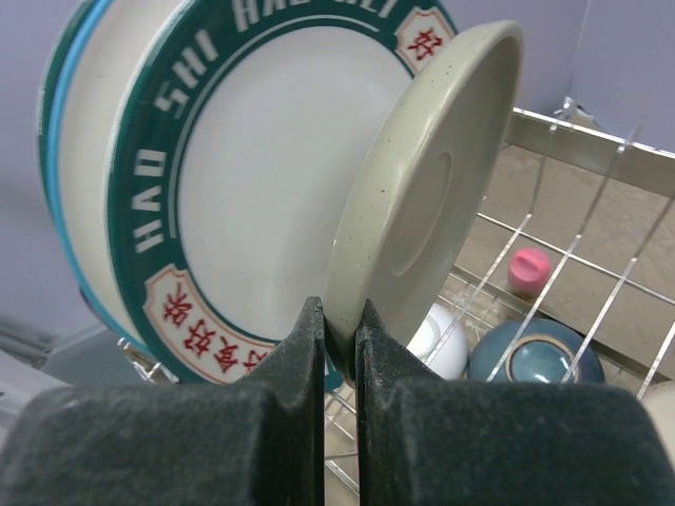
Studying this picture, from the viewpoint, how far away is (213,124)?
0.148 m

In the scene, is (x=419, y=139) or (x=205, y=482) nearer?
(x=205, y=482)

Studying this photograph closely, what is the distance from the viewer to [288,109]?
168 millimetres

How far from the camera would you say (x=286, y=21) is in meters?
0.150

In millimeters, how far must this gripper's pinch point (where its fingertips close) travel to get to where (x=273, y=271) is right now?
52

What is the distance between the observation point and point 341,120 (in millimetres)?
187

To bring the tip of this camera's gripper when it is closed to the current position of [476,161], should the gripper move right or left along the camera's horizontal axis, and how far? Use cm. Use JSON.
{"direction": "right", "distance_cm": 6.8}

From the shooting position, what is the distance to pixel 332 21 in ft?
0.538

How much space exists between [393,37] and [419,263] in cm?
10.7

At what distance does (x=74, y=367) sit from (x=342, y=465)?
496mm

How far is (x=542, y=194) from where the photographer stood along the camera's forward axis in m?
0.639

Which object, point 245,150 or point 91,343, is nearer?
point 245,150

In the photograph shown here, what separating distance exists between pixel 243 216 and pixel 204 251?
0.070ft

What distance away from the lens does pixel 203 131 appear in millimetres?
145

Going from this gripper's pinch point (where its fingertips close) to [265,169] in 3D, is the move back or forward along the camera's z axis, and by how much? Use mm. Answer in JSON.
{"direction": "forward", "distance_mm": 21}

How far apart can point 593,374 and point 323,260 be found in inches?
13.19

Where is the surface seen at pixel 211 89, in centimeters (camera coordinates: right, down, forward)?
(-4.5, -5.8, 14.1)

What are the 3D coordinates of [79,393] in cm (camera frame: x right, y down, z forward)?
(-2.2, 1.1, 3.5)

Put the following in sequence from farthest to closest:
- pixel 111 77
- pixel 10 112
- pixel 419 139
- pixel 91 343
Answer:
pixel 91 343, pixel 10 112, pixel 111 77, pixel 419 139

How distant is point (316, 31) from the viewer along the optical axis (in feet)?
0.531

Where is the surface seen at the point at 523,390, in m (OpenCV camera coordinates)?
(0.015, 0.011, 0.034)

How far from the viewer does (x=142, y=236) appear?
5.37 inches

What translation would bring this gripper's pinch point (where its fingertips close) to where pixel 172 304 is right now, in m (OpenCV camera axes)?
(-0.062, 0.001, 0.003)

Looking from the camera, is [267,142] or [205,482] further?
[267,142]

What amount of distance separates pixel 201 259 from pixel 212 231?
0.012m

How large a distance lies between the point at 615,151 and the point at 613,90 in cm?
51.7

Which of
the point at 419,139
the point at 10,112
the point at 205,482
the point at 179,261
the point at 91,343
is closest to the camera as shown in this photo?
the point at 205,482
